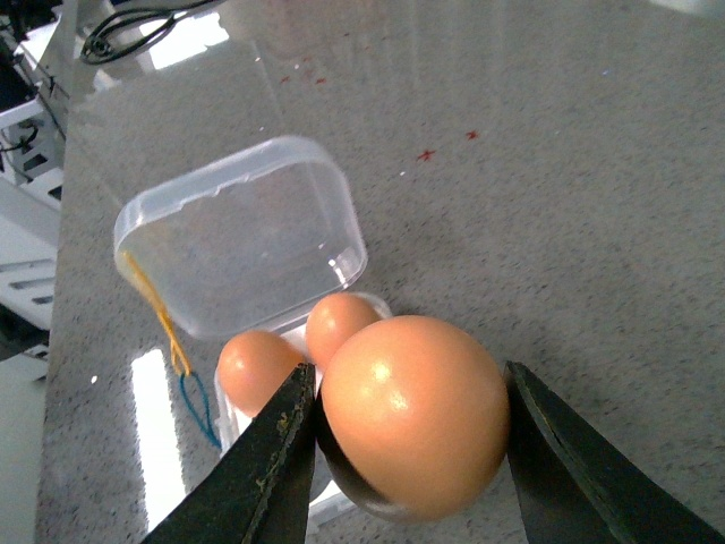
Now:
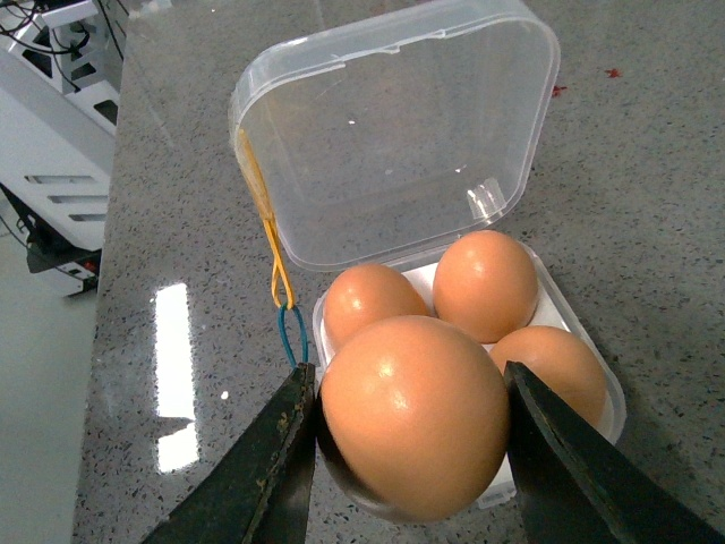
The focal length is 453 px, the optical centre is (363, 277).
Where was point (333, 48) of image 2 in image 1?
[175, 193]
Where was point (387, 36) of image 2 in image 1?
[212, 182]
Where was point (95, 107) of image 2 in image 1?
[50, 193]
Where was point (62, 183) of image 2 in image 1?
[23, 269]
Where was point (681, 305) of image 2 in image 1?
[514, 326]
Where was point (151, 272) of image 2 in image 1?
[93, 354]
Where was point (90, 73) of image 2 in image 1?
[41, 162]
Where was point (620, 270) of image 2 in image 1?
[470, 303]
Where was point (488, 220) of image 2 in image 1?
[346, 283]
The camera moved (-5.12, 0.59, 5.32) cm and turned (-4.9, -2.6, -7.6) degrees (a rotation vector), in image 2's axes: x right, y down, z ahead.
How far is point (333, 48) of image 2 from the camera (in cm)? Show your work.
Same point in image 1: (175, 193)
Lens distortion: small
Corrected for the turn = (175, 193) rotated by (4.9, 2.6, 7.6) degrees = (210, 131)
Parallax in x = 210 - 333 = -123 px
Pixels from centre = 210 - 363 = -153 px
Depth = (focal length * move right - pixels from centre * move ahead) / parallax = (453 * (-5.12) - (-153) * 5.32) / (-123) = (-2319.36 - (-813.96)) / (-123) = -1505.4 / (-123) = 12.2 cm
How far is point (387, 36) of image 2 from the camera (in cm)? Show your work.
Same point in image 1: (212, 182)
Lens distortion: small
Corrected for the turn = (212, 182) rotated by (4.9, 2.6, 7.6) degrees = (248, 124)
Parallax in x = 248 - 387 = -139 px
Pixels from centre = 248 - 363 = -115 px
Depth = (focal length * move right - pixels from centre * move ahead) / parallax = (453 * (-5.12) - (-115) * 5.32) / (-139) = (-2319.36 - (-611.8)) / (-139) = -1707.56 / (-139) = 12.3 cm
